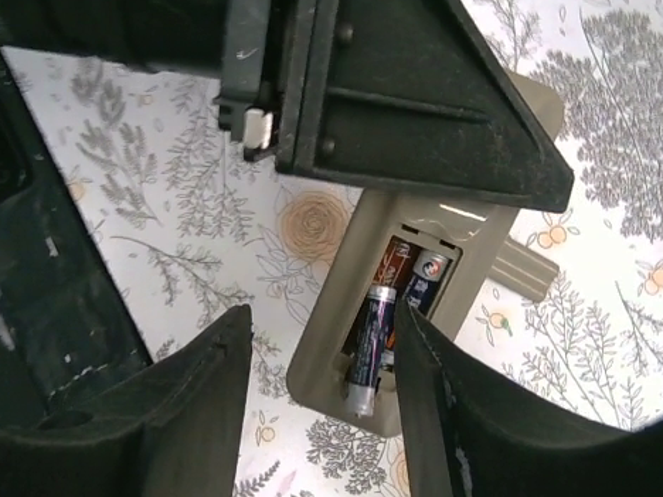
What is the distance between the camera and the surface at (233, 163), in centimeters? 31.3 centimeters
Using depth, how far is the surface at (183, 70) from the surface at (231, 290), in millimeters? 160 millimeters
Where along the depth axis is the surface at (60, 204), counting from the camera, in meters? 0.317 meters
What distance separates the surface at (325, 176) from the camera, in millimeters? 147 millimeters
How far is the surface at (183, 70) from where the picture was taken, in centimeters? 16.9 centimeters
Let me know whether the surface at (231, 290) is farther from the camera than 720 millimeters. no
